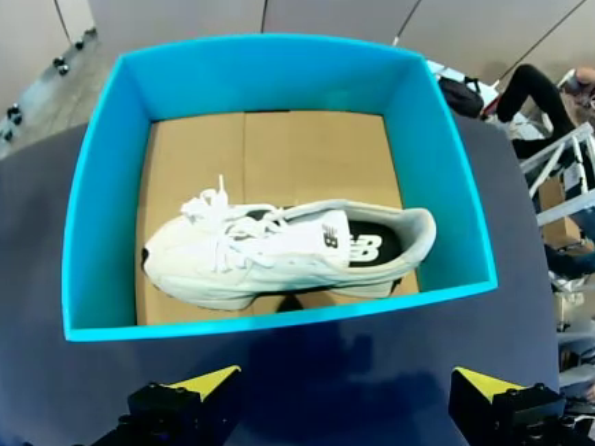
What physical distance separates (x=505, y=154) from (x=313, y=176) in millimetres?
408

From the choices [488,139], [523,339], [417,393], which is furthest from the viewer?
[488,139]

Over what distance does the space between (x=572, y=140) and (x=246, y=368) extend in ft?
4.813

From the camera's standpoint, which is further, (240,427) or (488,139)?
(488,139)

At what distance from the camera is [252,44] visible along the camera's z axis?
28.5 centimetres

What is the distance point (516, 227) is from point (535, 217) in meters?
0.079

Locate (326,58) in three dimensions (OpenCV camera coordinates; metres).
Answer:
(0.027, -0.205, 0.315)

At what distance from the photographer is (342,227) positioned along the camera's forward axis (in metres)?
0.250

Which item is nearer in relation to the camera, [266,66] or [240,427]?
[240,427]

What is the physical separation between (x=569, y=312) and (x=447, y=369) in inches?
73.65

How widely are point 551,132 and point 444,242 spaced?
5.432 feet

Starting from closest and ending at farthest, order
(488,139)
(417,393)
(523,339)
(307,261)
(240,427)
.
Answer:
(307,261) → (240,427) → (417,393) → (523,339) → (488,139)

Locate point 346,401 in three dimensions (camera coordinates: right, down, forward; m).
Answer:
(0.051, 0.207, 0.287)

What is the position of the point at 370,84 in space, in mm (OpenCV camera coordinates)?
(92, -196, 360)

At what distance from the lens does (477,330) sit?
0.333 metres

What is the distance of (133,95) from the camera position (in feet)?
0.988

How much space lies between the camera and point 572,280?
1.120 metres

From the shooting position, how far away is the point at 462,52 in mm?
1425

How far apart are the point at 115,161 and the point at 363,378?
38.2 cm

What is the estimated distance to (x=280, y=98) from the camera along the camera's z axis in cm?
38.0

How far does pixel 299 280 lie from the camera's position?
23.7 cm

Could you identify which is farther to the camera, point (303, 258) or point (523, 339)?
point (523, 339)

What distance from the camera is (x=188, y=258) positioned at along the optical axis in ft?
0.837
